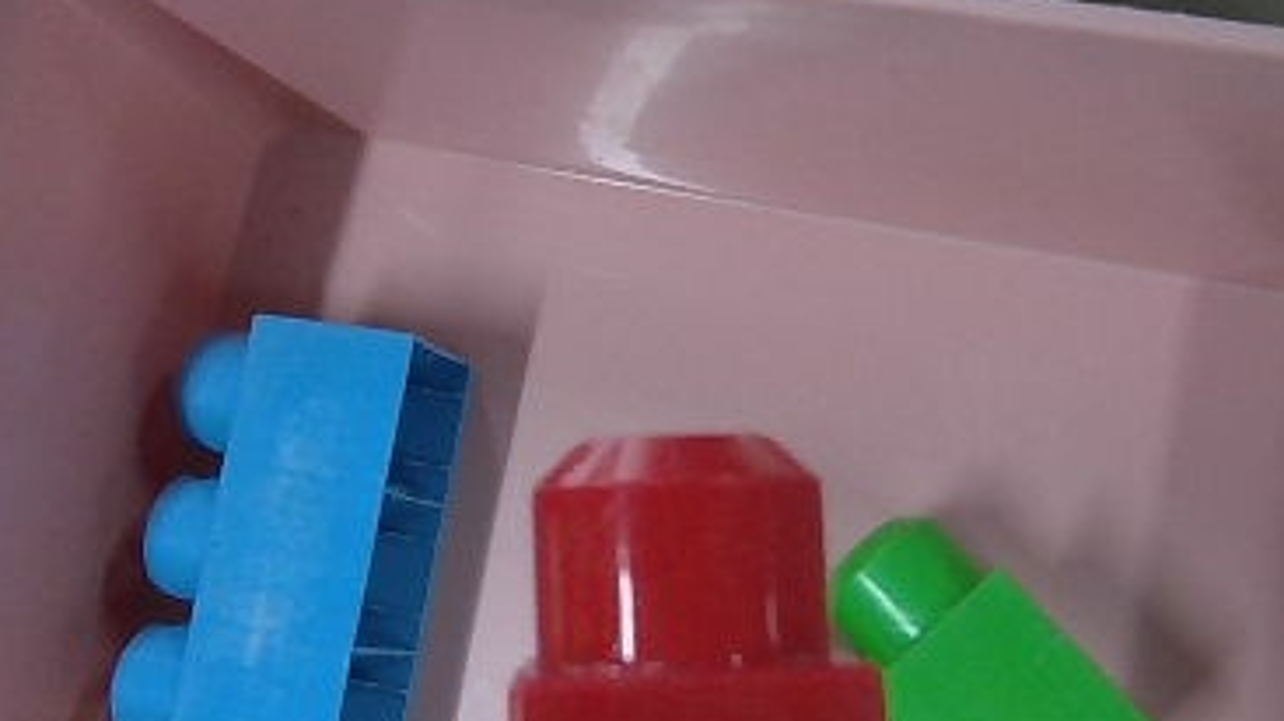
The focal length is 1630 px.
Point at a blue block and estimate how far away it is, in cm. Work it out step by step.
Pixel: (299, 551)
Opposite edges: (149, 528), (427, 585)
Apparent span = √((427 - 149)² + (585 - 528)²) = 284 px
Physical span ≈ 6.0 cm
Depth = focal length · physical span / apparent span = 1630 · 6.0 / 284 = 34.4 cm
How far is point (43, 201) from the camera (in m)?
0.326
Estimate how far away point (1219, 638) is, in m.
0.305
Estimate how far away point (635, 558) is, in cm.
14.8
